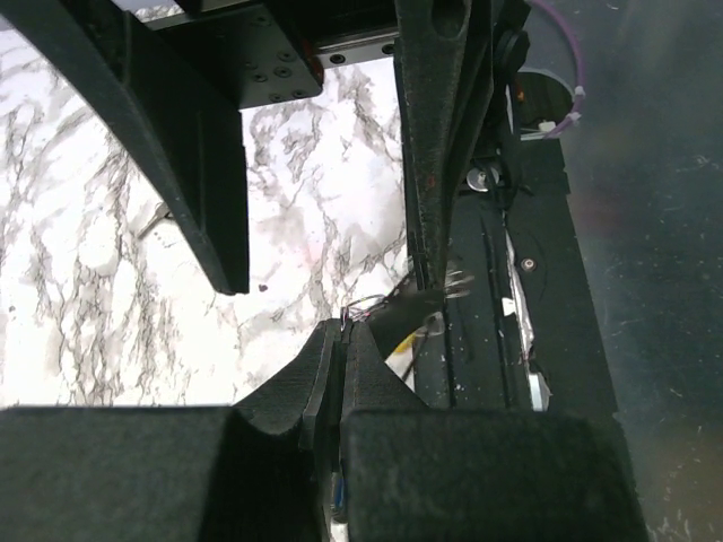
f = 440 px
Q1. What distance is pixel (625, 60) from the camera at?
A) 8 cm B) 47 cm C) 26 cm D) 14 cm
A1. B)

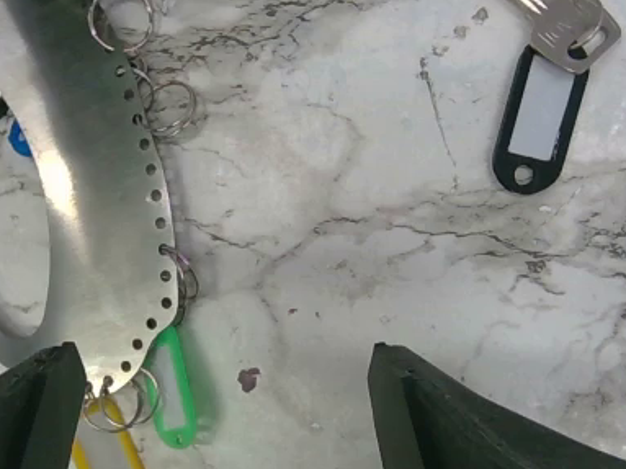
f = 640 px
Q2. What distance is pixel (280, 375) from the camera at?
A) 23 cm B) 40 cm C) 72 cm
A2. A)

